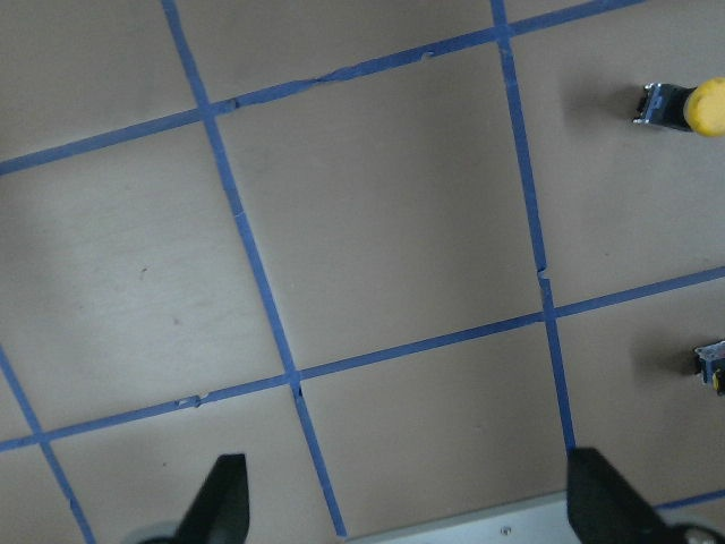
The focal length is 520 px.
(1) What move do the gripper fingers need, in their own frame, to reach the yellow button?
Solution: You'd move 8.4 inches right, 6.0 inches up and 7.8 inches forward.
